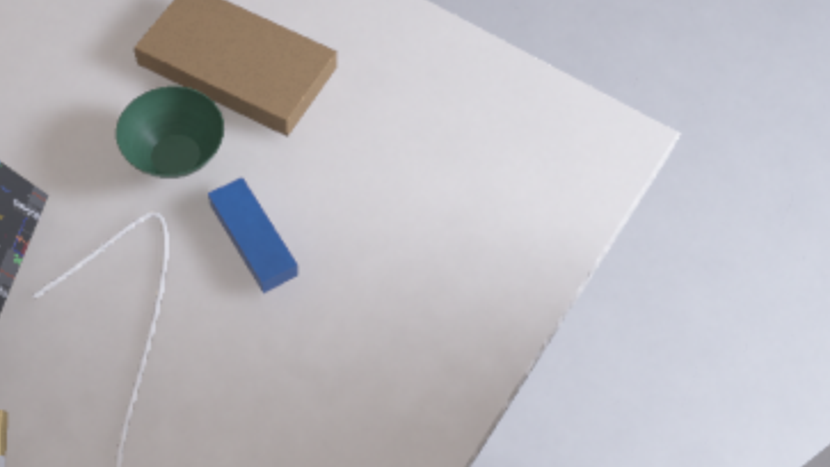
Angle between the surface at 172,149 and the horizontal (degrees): 1 deg
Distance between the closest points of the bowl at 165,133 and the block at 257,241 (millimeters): 18 millimetres
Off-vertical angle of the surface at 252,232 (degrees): 90 deg
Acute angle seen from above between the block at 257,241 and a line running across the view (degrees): 58 deg
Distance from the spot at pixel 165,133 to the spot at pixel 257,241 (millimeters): 133 millimetres
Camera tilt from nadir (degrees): 29 deg
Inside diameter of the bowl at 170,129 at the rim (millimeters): 82 millimetres
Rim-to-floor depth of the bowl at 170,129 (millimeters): 35 millimetres
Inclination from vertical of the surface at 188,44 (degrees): 90 deg
